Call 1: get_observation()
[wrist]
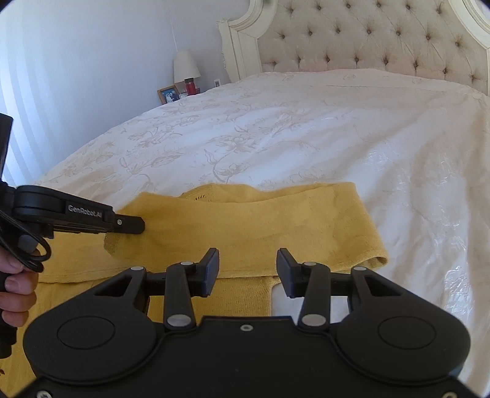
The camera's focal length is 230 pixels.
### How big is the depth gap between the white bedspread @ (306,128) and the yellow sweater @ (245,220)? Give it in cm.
about 17.4 centimeters

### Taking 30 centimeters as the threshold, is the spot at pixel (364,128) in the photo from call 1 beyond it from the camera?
yes

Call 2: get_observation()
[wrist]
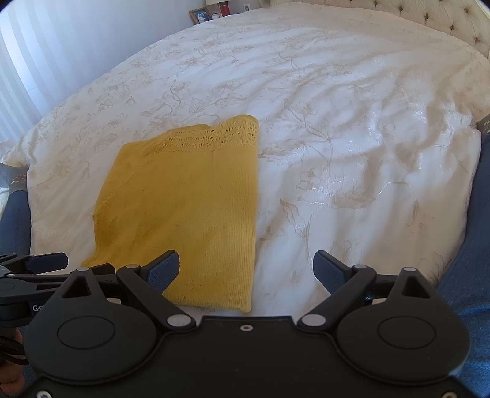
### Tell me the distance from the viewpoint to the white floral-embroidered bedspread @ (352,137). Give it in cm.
about 29.3 centimeters

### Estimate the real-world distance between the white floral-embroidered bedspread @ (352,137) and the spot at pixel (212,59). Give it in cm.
about 46.2 centimeters

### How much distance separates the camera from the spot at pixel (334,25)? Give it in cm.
about 63.2 centimeters

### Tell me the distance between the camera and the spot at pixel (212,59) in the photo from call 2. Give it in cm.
about 54.4 centimeters

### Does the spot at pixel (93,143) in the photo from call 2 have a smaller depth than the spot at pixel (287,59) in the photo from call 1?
yes

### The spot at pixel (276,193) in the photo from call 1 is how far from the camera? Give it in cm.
about 29.5 centimeters

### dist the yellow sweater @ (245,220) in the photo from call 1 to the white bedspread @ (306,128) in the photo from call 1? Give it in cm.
about 26.9 centimeters

